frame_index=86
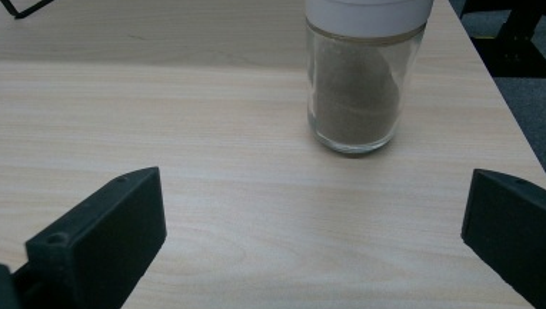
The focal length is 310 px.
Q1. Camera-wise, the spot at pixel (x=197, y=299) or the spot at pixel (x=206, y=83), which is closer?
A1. The spot at pixel (x=197, y=299)

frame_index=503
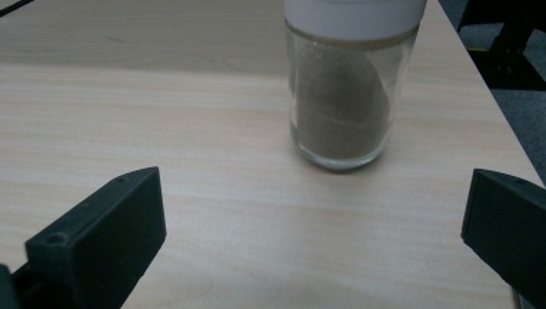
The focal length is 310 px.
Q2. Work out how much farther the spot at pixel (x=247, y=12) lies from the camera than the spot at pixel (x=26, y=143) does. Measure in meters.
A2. 0.134 metres

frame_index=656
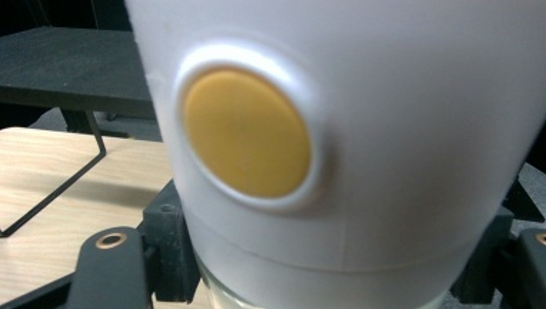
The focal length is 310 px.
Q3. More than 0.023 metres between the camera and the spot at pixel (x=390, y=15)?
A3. Yes

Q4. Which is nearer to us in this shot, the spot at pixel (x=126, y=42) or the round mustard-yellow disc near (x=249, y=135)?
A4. The round mustard-yellow disc near (x=249, y=135)

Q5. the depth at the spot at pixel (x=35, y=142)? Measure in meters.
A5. 0.597 metres

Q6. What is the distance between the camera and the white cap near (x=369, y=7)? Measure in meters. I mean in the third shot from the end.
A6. 0.121 metres

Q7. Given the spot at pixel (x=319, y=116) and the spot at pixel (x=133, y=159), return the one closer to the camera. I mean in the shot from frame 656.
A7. The spot at pixel (x=319, y=116)

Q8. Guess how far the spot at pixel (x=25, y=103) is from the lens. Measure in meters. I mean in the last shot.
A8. 0.264 metres

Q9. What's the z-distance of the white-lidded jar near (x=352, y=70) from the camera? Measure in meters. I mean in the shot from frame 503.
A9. 0.121 metres

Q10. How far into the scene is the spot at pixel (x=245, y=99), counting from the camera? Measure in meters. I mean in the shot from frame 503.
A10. 0.214 metres

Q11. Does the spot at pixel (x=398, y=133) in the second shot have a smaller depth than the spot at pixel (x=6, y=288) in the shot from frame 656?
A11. Yes

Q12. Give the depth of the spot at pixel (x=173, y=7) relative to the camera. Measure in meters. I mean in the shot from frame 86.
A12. 0.362 metres

